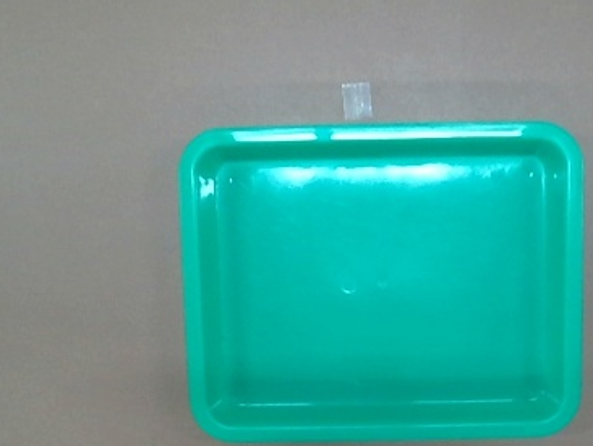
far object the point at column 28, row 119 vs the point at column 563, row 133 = The point at column 28, row 119
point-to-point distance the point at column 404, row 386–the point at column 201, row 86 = 31.9 centimetres
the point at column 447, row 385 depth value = 54.6 centimetres
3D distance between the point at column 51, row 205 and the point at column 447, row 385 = 39.2 centimetres
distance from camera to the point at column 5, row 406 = 60.6 centimetres
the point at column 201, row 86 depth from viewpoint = 57.4 centimetres
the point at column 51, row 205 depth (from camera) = 59.6 centimetres
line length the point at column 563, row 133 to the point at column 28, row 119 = 46.4 centimetres
